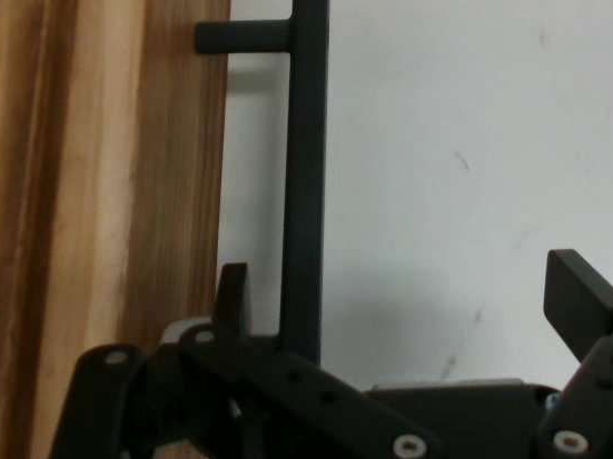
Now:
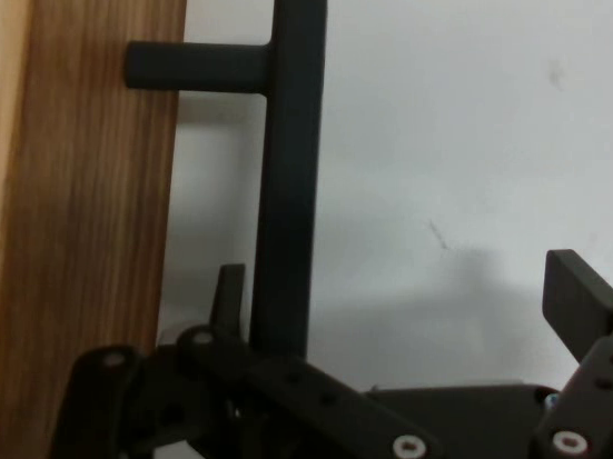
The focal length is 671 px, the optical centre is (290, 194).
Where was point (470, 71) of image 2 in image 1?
[479, 41]
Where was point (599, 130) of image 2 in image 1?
[577, 77]
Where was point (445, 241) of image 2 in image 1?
[467, 164]
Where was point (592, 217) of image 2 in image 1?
[575, 139]
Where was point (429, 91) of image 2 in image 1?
[450, 57]
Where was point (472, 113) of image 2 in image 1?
[483, 71]
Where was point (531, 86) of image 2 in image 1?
[525, 48]
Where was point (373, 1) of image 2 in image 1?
out of view
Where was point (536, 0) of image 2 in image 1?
out of view
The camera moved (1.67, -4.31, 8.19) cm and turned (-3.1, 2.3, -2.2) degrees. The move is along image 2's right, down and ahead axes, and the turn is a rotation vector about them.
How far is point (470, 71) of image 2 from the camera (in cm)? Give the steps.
In image 1: (479, 41)
Lens distortion: small
Without the rotation = (479, 41) rotated by (3.1, -2.3, 2.2) degrees = (459, 11)
Shift in y = 11 − 71 = -60 px
Pixels from centre = 11 − 194 = -183 px
Depth = (focal length × move down − pixels from centre × move ahead) ÷ shift = (671 × (-4.31) − (-183) × 8.19) ÷ (-60) = (-2892.01 − (-1498.77)) ÷ (-60) = -1393.24 ÷ (-60) = 23.2 cm
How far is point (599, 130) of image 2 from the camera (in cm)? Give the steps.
In image 1: (577, 77)
Lens distortion: small
Without the rotation = (577, 77) rotated by (3.1, -2.3, 2.2) degrees = (553, 52)
Shift in y = 52 − 130 = -78 px
Pixels from centre = 52 − 194 = -142 px
Depth = (focal length × move down − pixels from centre × move ahead) ÷ shift = (671 × (-4.31) − (-142) × 8.19) ÷ (-78) = (-2892.01 − (-1162.98)) ÷ (-78) = -1729.03 ÷ (-78) = 22.2 cm
